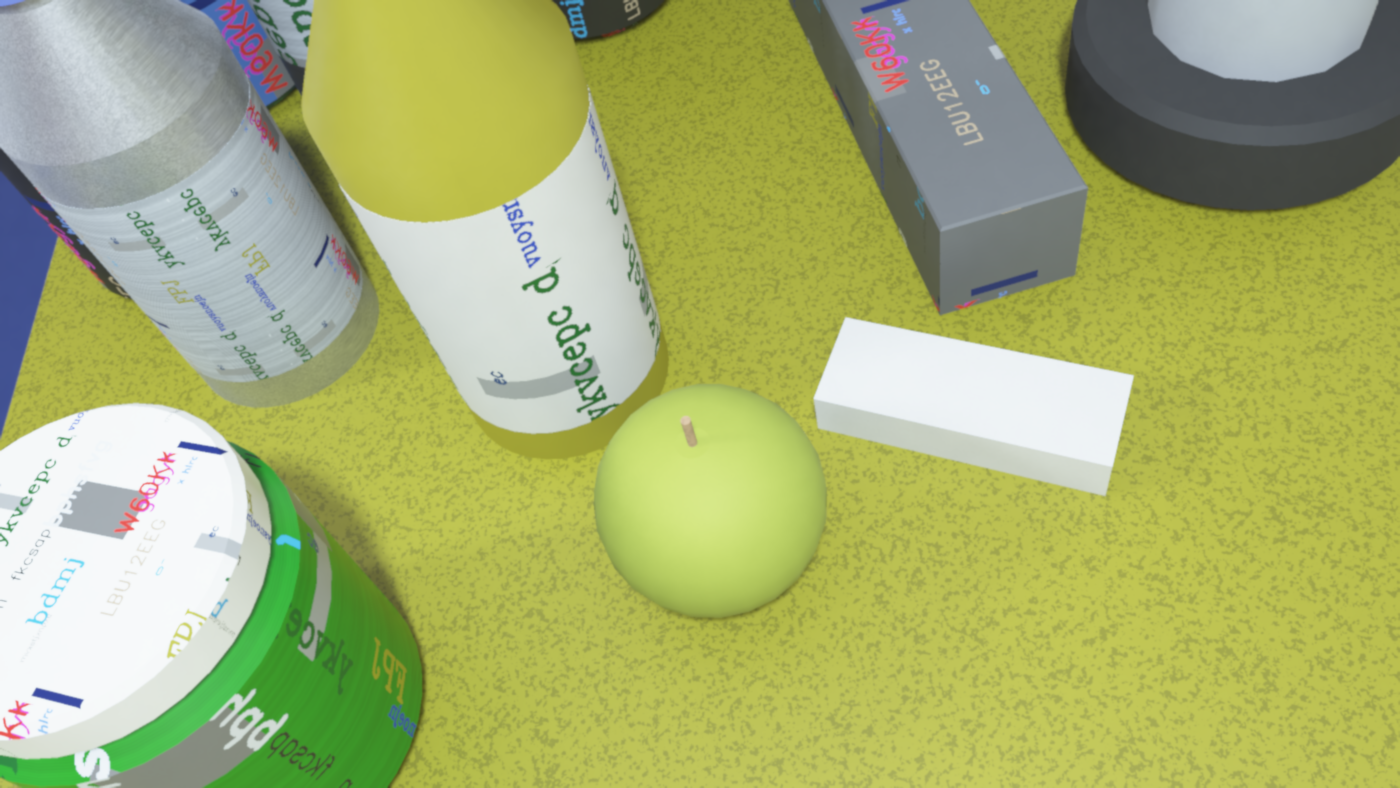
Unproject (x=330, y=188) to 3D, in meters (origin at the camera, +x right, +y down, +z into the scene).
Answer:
(-0.140, -0.078, 0.448)

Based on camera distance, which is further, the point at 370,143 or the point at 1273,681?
the point at 1273,681

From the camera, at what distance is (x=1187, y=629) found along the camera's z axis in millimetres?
301

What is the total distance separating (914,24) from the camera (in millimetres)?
387

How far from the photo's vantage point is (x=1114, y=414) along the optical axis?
321 millimetres

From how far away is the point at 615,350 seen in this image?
33.5 cm

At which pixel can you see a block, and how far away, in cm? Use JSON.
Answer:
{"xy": [974, 404], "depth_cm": 33.0}

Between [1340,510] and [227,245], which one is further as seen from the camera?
[227,245]

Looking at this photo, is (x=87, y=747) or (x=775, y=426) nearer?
(x=87, y=747)

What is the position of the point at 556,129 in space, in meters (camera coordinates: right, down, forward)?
(-0.033, -0.061, 0.273)

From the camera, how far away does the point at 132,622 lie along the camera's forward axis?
23.2cm

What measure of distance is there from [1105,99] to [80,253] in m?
0.345

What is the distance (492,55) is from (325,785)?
174 millimetres

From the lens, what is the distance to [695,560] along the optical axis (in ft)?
0.933

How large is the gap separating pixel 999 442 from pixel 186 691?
0.209 metres

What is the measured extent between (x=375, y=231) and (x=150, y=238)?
80mm

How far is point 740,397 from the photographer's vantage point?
0.987 feet

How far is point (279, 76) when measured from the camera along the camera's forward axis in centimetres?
47.1
